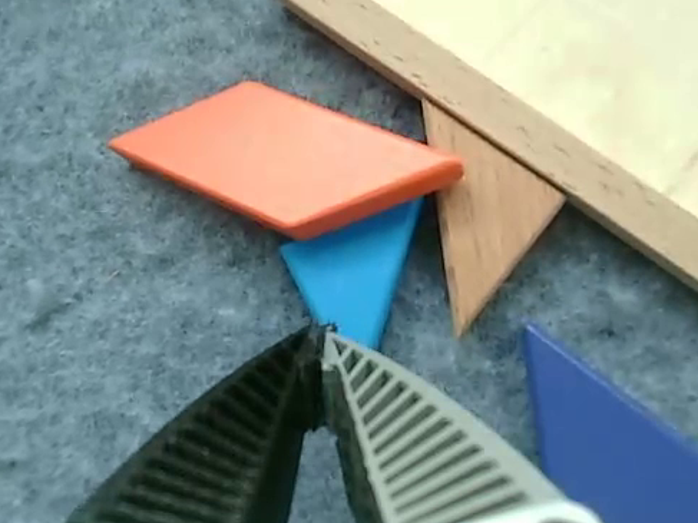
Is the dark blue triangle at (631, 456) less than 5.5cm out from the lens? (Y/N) N
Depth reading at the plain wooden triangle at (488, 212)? 12.0cm
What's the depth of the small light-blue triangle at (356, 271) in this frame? 12.5cm
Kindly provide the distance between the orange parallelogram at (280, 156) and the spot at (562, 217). 5.7cm
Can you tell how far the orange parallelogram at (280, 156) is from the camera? 12.2cm
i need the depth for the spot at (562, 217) 12.7cm
